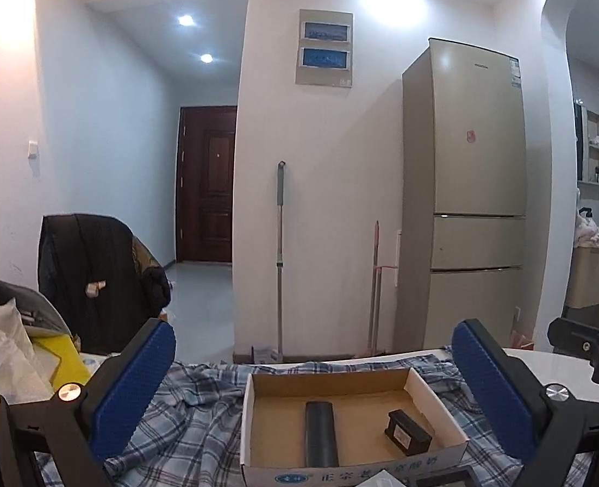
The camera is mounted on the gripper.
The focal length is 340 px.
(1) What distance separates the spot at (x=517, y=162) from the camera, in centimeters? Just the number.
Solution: 131.4
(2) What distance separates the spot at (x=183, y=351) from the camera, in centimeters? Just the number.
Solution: 201.5
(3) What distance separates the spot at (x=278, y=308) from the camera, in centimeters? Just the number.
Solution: 186.8
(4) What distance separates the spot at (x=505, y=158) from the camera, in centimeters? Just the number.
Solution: 130.9
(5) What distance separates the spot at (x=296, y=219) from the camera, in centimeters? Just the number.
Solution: 181.3
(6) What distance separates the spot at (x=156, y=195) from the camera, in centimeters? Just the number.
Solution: 368.5
